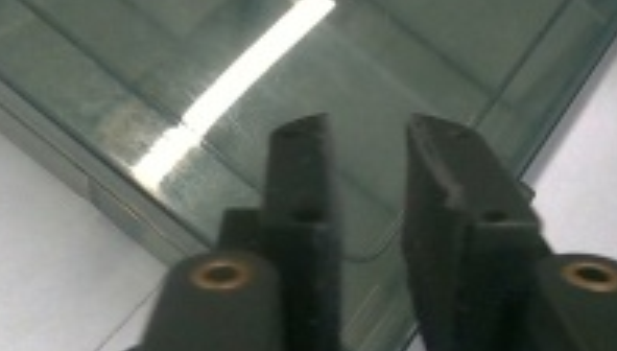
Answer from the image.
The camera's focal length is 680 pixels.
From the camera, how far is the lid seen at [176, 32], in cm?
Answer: 13 centimeters
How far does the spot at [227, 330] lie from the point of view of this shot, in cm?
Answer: 7 centimeters
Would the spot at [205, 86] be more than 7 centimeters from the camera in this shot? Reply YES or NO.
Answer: YES
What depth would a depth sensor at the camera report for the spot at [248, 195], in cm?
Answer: 12 centimeters
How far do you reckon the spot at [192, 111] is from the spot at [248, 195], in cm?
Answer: 2 centimeters
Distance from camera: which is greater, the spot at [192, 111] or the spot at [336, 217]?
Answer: The spot at [192, 111]
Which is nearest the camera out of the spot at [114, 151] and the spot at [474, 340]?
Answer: The spot at [474, 340]
